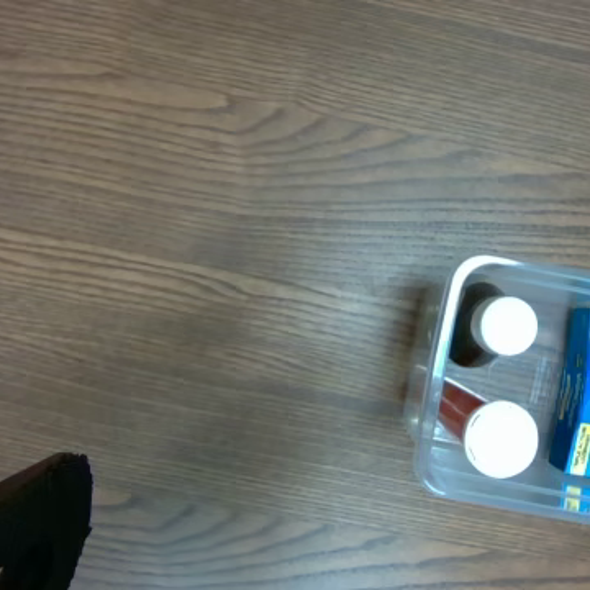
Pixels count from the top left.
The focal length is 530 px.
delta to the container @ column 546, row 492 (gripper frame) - right by 13.8 cm / down by 20.5 cm / forward by 19.3 cm
